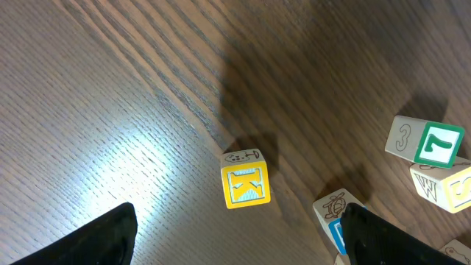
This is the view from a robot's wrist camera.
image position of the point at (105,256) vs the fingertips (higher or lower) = Lower.
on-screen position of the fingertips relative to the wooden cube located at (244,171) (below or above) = Below.
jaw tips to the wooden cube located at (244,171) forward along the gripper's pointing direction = 5.7 centimeters.
